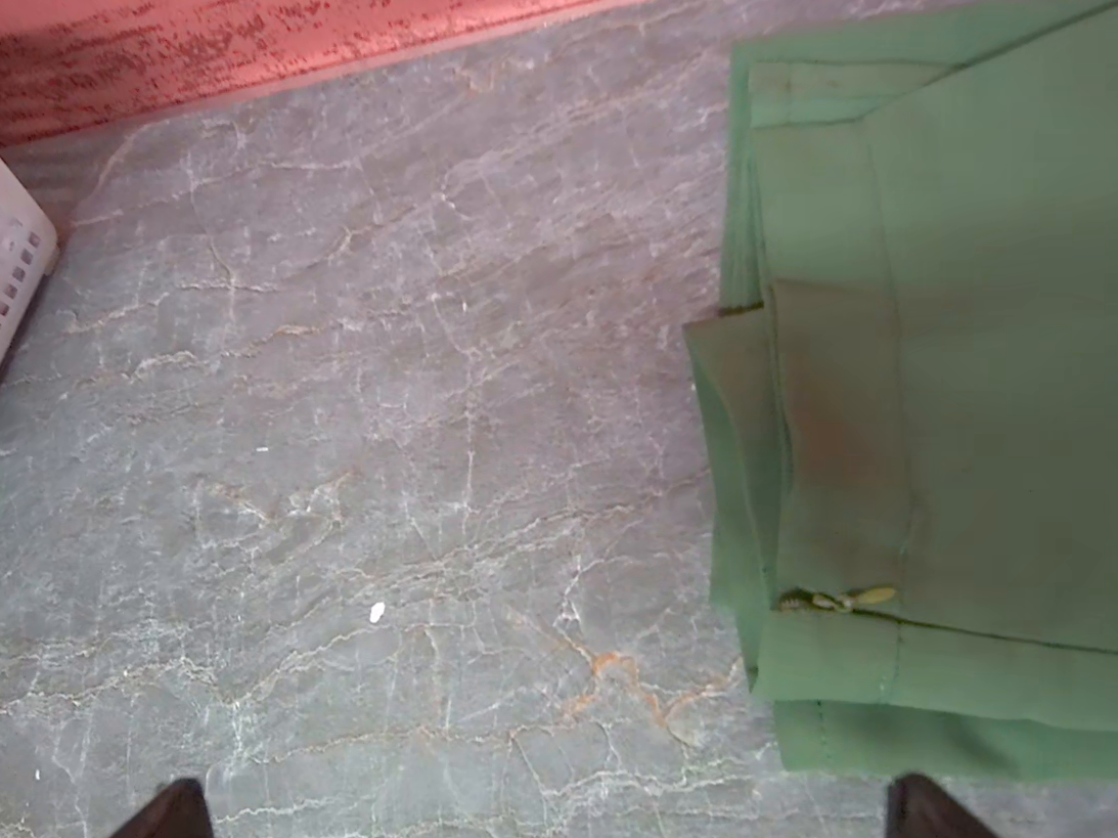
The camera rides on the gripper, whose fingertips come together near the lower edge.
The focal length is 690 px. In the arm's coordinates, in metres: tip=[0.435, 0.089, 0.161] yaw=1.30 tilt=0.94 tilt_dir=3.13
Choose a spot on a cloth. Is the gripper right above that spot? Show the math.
Cloth: pixel (1111, 360)
Where the gripper would land: (688, 799)
Error right in the picture ≈ 0.134 m
Error up in the picture ≈ 0.109 m
Picture right, in the arm's axes = (cos(yaw), sin(yaw)) = (cos(1.30), sin(1.30)) = (0.267, 0.964)
Picture up, in the arm's axes = (-sin(yaw), cos(yaw)) = (-0.964, 0.267)
Move = error right × picture right + error up × picture up = 0.134 × (0.267, 0.964) + 0.109 × (-0.964, 0.267) = (-0.069, 0.158) m
Goal = tip + move = (0.435, 0.089) + (-0.069, 0.158) = (0.366, 0.247) m
Length of the move = √((-0.069)² + 0.158²) = 0.172 m
Lined up (within 0.02 m)? 0.172 ≥ 0.02, so no
